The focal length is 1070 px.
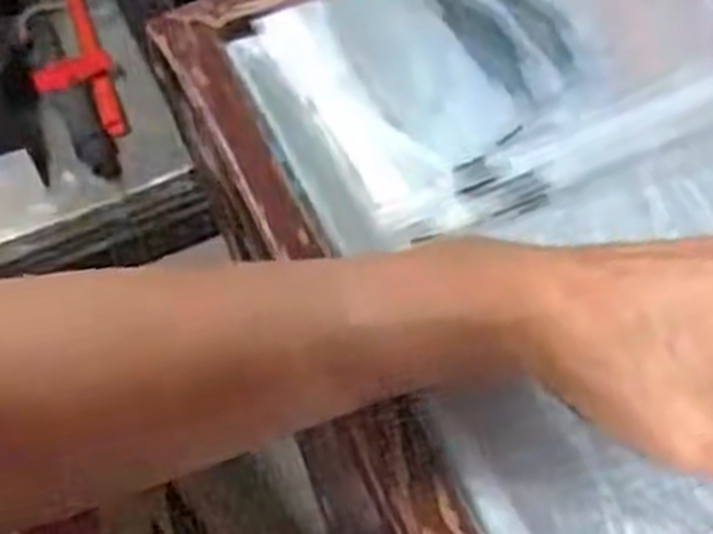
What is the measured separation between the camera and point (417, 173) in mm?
433

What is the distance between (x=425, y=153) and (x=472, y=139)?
21mm

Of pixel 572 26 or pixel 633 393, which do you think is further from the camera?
pixel 572 26

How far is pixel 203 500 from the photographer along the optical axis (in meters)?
0.850

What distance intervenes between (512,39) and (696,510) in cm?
22.6

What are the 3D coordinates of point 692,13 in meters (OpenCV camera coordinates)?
(0.153, -0.116, 0.488)

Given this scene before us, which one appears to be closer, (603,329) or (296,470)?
(603,329)

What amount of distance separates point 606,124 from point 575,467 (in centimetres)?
15.7

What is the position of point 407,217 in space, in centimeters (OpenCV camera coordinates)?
(2.1, -2.0, 42.9)

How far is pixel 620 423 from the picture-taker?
0.333 metres

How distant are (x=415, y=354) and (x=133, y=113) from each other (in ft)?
3.307

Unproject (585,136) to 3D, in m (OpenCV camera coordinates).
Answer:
(0.096, -0.055, 0.448)

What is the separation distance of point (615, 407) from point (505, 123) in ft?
0.522

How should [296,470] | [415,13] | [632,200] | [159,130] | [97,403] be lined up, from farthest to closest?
1. [159,130]
2. [296,470]
3. [415,13]
4. [632,200]
5. [97,403]

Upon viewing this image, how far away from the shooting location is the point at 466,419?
367 millimetres

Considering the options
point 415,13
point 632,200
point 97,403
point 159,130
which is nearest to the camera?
point 97,403

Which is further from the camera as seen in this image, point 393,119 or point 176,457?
point 393,119

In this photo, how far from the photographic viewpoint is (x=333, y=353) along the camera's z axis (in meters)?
0.333

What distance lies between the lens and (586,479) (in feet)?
1.200

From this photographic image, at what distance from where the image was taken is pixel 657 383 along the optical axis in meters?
0.329

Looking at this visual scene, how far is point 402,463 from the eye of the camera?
35.9cm

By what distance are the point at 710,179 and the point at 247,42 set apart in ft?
0.695

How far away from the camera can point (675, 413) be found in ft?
1.077
